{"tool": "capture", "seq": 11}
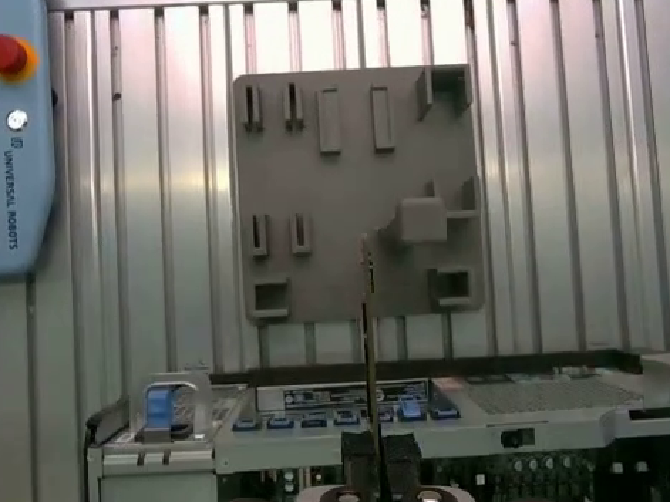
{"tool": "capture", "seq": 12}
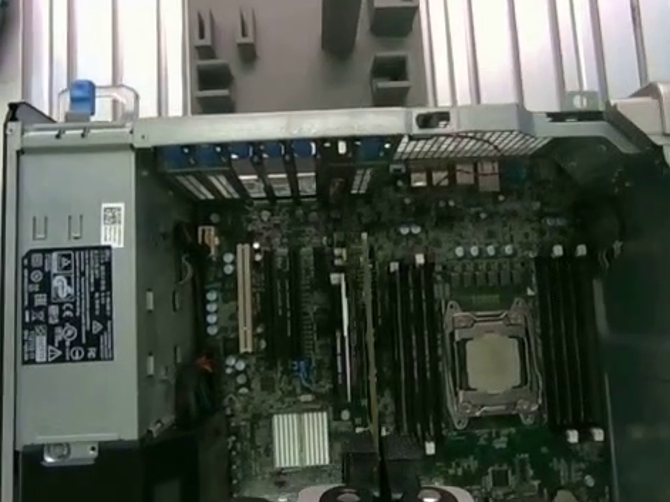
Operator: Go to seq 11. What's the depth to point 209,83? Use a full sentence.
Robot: The camera's distance to point 209,83 comes out to 499 millimetres.
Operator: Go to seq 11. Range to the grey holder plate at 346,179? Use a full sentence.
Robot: Seen from the camera, the grey holder plate at 346,179 lies at a depth of 489 millimetres.
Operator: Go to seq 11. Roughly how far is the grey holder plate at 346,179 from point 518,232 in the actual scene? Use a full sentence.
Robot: Point 518,232 lies at a distance from the grey holder plate at 346,179 of about 159 millimetres.
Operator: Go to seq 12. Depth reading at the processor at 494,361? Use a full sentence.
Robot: The z-distance from the camera to the processor at 494,361 is 454 millimetres.
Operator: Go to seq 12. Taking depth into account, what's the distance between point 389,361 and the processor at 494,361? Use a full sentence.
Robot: Point 389,361 and the processor at 494,361 are 85 millimetres apart.
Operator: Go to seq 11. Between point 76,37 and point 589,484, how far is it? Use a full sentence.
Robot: The distance of point 589,484 from point 76,37 is about 588 millimetres.
